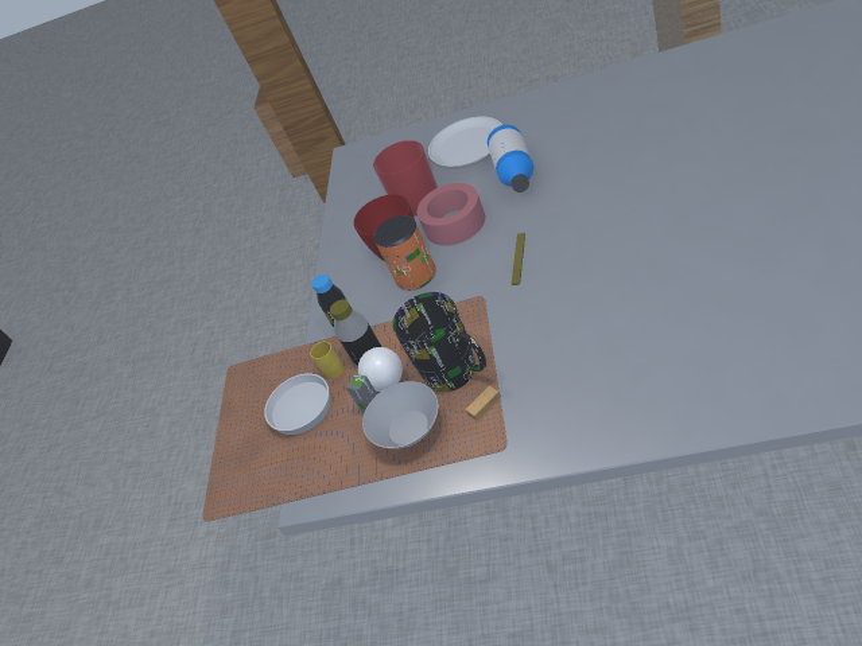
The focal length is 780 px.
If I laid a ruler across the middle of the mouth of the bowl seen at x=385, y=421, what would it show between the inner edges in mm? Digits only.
110

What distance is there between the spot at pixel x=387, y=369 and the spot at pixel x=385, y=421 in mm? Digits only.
76

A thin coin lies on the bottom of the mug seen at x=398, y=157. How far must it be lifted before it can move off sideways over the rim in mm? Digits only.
101

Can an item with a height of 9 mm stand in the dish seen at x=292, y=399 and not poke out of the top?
yes

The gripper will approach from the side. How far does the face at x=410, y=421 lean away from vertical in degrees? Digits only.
90

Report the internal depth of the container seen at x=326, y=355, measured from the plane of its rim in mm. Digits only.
45

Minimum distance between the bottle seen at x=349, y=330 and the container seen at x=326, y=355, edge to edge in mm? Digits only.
19

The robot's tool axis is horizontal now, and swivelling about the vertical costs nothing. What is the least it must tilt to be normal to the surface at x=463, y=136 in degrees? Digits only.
89

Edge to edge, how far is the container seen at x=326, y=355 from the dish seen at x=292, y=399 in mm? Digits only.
9

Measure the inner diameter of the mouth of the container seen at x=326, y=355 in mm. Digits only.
33

